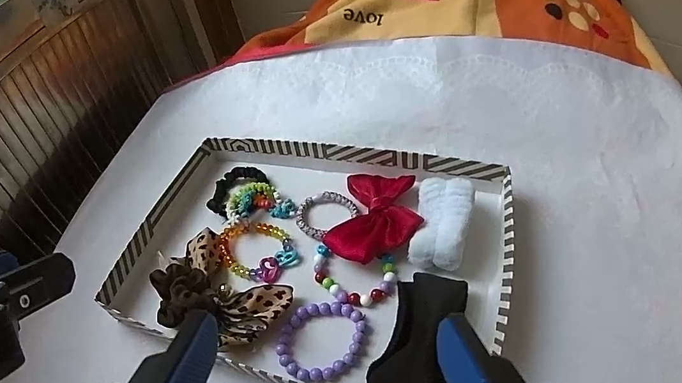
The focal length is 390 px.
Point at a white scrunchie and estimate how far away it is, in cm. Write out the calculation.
Location: (446, 198)
Opposite edges: (423, 219), (468, 226)
Size in pixels = sqrt((468 - 423)**2 + (226 - 219)**2) = 46 px
True size ~ 3.6 cm
Distance = focal length * true size / size in pixels = 390 * 3.6 / 46 = 30.5 cm
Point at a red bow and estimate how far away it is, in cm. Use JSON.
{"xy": [386, 227], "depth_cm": 32.0}
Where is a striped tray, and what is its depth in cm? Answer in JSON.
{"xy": [190, 187], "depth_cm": 41.3}
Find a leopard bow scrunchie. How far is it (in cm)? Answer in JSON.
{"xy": [183, 285], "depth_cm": 28.9}
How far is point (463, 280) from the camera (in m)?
0.28
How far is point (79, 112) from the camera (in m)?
0.53
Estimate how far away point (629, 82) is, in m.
0.36
